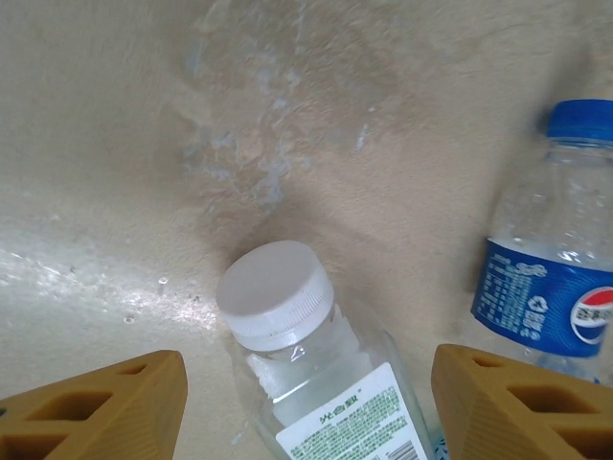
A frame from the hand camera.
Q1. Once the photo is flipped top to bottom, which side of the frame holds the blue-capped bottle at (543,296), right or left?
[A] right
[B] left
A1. A

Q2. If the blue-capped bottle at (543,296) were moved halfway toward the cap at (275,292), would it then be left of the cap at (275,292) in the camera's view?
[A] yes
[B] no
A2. B

